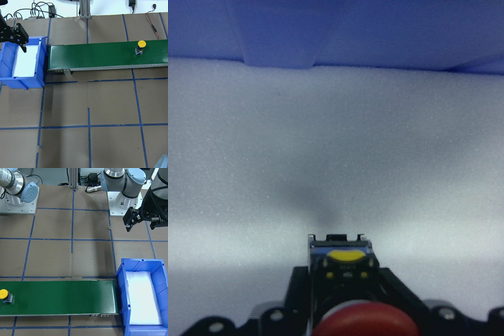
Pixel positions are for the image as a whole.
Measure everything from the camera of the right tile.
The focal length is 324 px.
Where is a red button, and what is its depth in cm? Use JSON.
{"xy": [363, 318], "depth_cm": 10.1}
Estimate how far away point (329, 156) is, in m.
0.18
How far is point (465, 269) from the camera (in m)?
0.19
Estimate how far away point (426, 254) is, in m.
0.19
